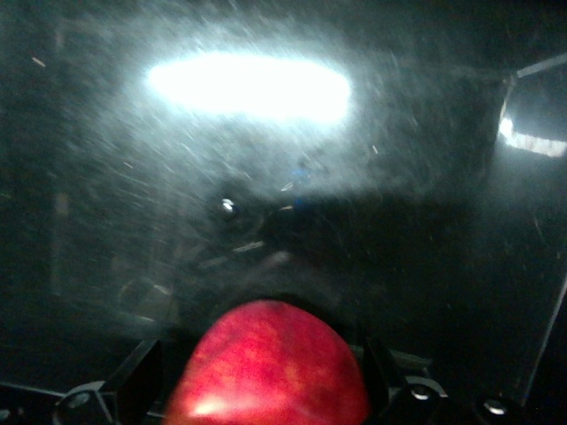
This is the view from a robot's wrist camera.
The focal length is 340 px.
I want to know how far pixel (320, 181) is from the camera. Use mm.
about 146 millimetres
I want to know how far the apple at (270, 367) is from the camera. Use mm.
about 106 millimetres
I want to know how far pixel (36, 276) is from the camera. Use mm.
about 161 millimetres
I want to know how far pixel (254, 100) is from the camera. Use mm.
about 141 millimetres
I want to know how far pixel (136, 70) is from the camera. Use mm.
about 142 millimetres
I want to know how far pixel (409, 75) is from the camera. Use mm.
about 137 millimetres
